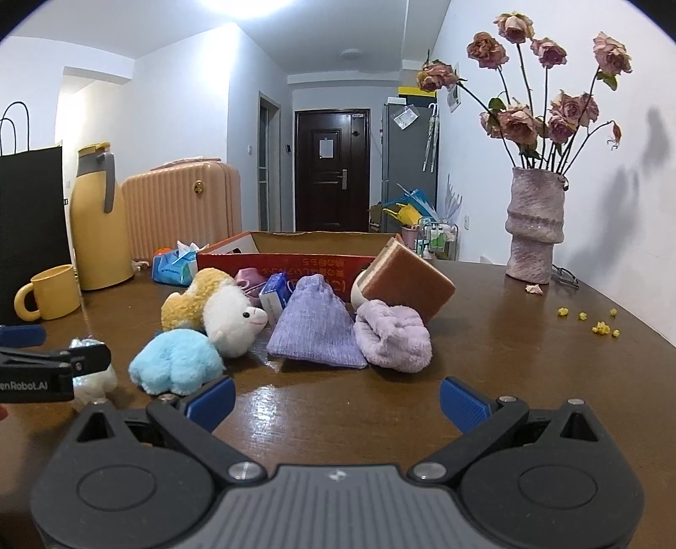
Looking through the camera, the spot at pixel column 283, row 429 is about 22.2 cm away.
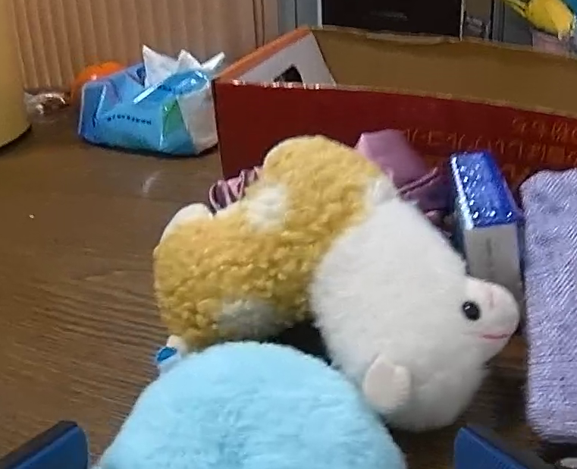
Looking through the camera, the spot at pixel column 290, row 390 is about 15.9 cm away.
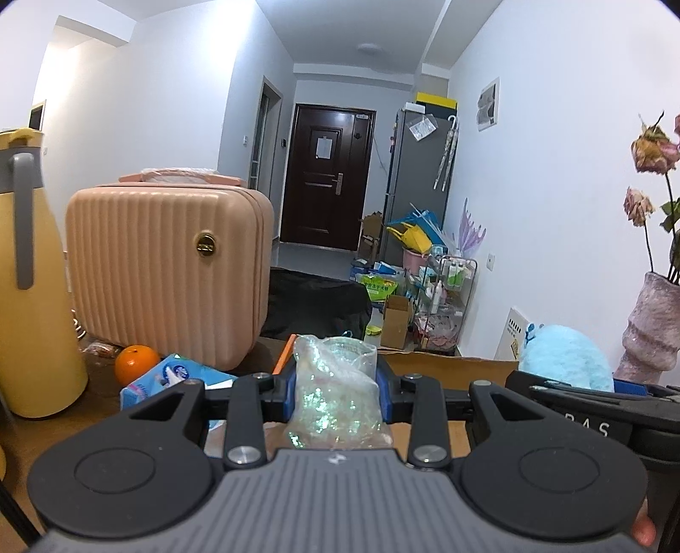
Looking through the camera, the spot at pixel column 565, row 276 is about 95.7 cm away.
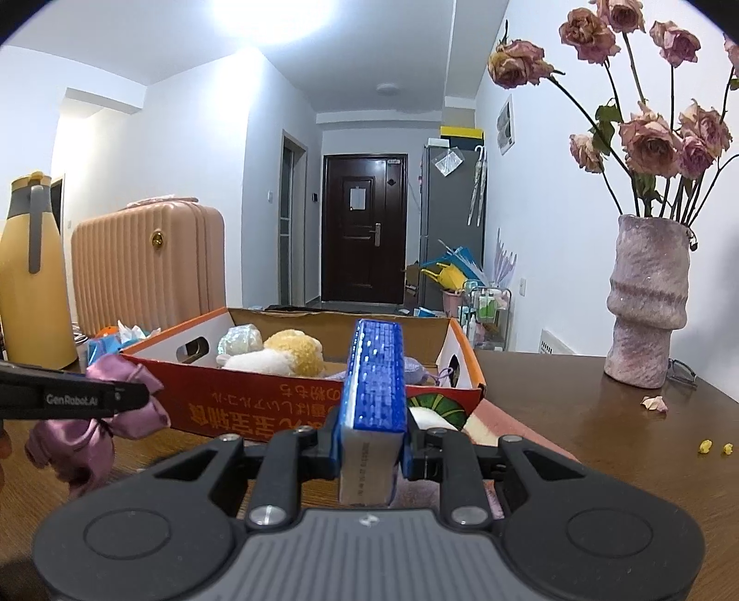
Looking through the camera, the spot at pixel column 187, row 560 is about 4.3 cm away.
